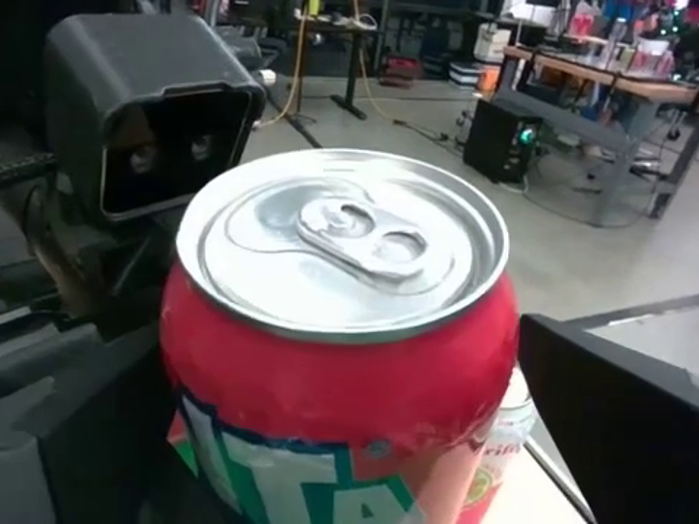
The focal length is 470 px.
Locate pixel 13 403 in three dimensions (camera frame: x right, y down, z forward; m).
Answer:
(-0.046, 0.020, 0.062)

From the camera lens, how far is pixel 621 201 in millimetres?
3123

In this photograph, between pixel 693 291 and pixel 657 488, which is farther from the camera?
pixel 693 291

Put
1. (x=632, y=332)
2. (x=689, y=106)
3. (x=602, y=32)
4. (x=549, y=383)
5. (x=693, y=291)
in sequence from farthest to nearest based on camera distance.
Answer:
1. (x=602, y=32)
2. (x=689, y=106)
3. (x=693, y=291)
4. (x=632, y=332)
5. (x=549, y=383)

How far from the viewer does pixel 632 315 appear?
2.141 m

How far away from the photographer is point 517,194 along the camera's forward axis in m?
3.214

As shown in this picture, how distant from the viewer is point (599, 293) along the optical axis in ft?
7.402

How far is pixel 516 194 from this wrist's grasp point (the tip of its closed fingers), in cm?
332.2

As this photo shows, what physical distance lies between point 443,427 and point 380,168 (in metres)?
0.048

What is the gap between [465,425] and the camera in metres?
0.073

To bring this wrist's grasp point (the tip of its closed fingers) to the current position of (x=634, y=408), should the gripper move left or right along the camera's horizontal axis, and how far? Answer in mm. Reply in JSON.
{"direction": "right", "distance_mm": 41}

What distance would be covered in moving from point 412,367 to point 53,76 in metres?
0.113

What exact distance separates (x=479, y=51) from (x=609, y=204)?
115.03 inches

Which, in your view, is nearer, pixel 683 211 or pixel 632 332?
pixel 632 332

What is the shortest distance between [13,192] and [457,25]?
224.40 inches

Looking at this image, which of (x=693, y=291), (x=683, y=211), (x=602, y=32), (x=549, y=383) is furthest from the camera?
(x=683, y=211)

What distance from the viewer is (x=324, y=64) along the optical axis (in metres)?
4.680

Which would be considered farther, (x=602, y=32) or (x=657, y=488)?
(x=602, y=32)

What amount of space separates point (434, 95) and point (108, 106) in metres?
5.363

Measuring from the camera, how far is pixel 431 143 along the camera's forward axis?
12.569ft

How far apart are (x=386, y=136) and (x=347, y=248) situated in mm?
3919

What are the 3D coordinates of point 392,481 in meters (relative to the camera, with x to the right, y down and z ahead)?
(0.007, 0.034, 0.074)

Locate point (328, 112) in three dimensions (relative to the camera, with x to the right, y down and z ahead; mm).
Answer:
(-195, -1331, 4215)

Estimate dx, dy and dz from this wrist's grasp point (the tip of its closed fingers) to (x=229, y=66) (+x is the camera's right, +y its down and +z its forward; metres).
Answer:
(-0.035, -0.069, 0.013)

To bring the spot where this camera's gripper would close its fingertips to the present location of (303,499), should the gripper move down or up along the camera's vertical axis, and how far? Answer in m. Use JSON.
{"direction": "down", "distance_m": 0.020}

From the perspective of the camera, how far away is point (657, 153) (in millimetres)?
3274

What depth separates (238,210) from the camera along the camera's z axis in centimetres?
7.8
